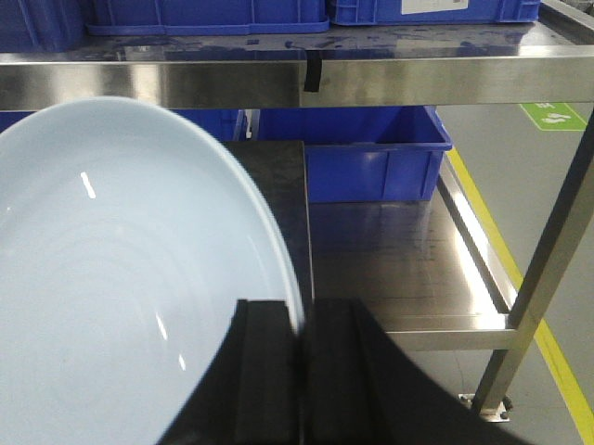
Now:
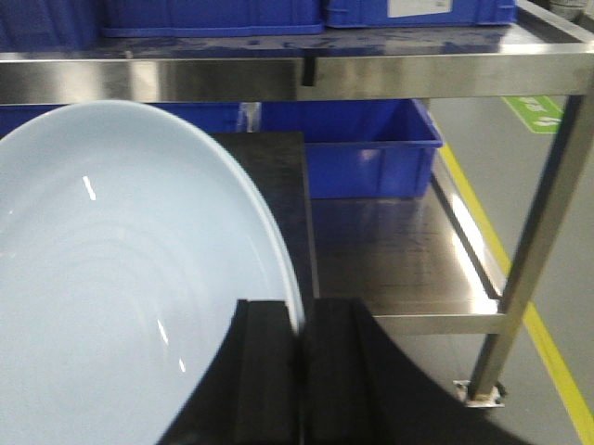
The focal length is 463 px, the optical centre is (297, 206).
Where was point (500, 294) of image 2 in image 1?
[511, 308]
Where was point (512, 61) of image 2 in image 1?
[536, 65]
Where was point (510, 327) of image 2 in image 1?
[519, 343]
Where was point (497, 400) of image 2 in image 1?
[502, 415]
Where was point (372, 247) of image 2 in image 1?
[376, 256]
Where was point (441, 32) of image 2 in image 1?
[458, 31]
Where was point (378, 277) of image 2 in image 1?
[382, 288]
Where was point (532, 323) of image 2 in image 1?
[538, 331]
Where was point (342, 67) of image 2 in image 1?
[350, 71]
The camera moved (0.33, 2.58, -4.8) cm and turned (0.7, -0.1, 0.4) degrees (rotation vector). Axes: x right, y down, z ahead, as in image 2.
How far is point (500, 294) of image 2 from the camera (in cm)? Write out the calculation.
In image 1: (511, 308)
Lens distortion: small
Without the rotation = (511, 308) rotated by (-0.7, 0.1, -0.4) degrees = (513, 313)
Parallax in y = 313 − 294 = 19 px
Pixels from centre = 313 − 206 = 107 px
Depth = (focal length × move down − pixels from centre × move ahead) / parallax = (463 × 2.58 − 107 × (-4.8)) / 19 = (1194.54 − (-513.6)) / 19 = 1708.14 / 19 = 89.9 cm
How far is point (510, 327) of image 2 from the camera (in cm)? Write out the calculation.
In image 1: (519, 343)
Lens distortion: small
Without the rotation = (519, 343) rotated by (-0.7, 0.1, -0.4) degrees = (522, 348)
Parallax in y = 348 − 327 = 21 px
Pixels from centre = 348 − 206 = 142 px
Depth = (focal length × move down − pixels from centre × move ahead) / parallax = (463 × 2.58 − 142 × (-4.8)) / 21 = (1194.54 − (-681.6)) / 21 = 1876.14 / 21 = 89.3 cm
